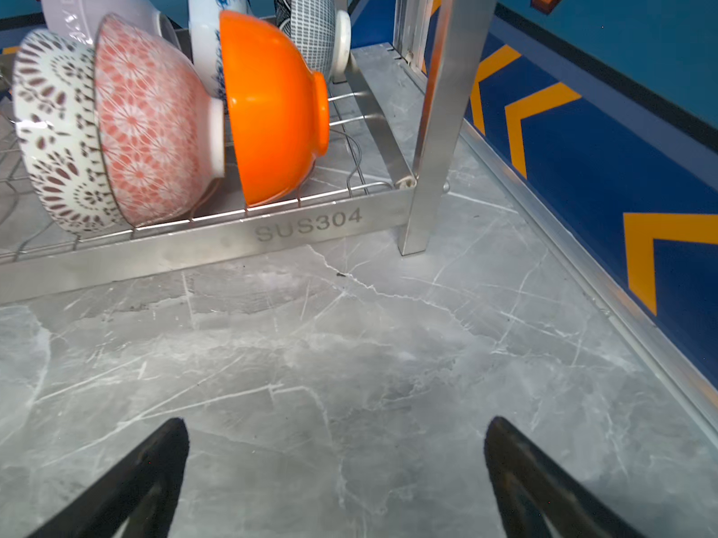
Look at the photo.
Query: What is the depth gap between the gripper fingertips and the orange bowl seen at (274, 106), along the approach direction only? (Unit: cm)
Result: Roughly 11.7cm ahead of the tips.
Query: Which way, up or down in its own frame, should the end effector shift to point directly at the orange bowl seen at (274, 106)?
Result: In the gripper's frame, the vertical direction toward the orange bowl seen at (274, 106) is up.
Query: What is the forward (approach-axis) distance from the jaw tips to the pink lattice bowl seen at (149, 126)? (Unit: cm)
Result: About 10.4cm.
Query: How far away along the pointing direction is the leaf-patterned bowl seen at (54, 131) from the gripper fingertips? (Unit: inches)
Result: 3.9in from the fingertips.
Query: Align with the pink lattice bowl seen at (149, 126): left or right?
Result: Left, judging by the image.
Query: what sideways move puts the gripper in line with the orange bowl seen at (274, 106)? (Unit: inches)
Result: About 1.4in to the left.
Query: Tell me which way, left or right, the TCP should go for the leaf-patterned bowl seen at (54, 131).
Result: My answer: left.
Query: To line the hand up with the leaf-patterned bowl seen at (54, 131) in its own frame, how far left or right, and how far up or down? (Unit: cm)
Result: Shift 14.2cm to the left and 7.5cm up.
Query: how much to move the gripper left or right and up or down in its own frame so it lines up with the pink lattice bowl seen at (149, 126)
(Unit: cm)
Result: Move the gripper 9.7cm to the left and 7.7cm up.
